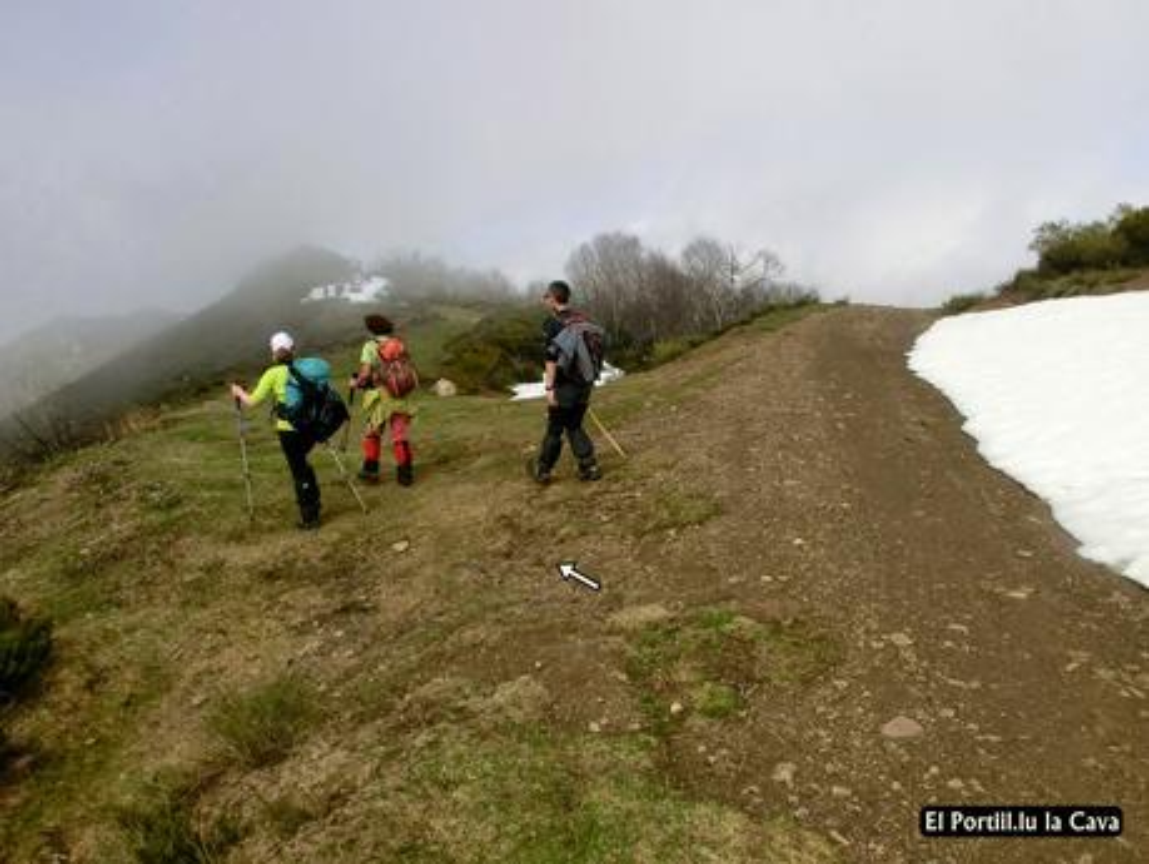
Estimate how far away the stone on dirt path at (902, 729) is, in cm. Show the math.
Edge pixels: (880, 730), (923, 727)
Physical size ~ 29.1 cm
Size in the image = sqrt((923 - 880)**2 + (730 - 727)**2) = 43 px
Focal length ~ 870 px
Depth = focal length * physical size / size in the image = 870 * 29.1 / 43 = 588.8 cm
